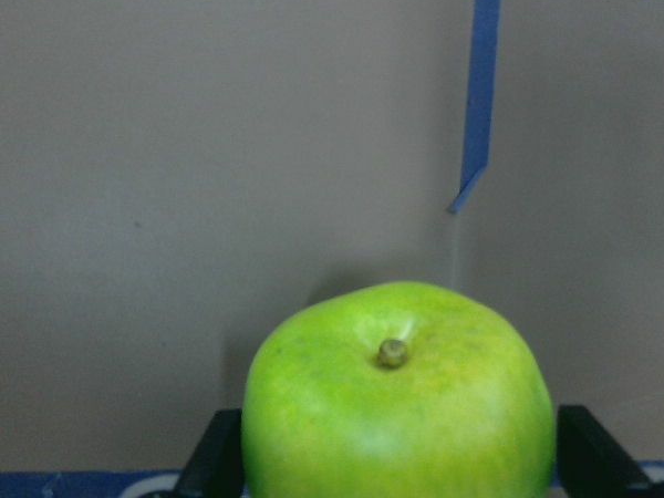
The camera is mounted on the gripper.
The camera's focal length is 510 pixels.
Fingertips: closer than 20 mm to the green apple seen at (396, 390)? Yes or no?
no
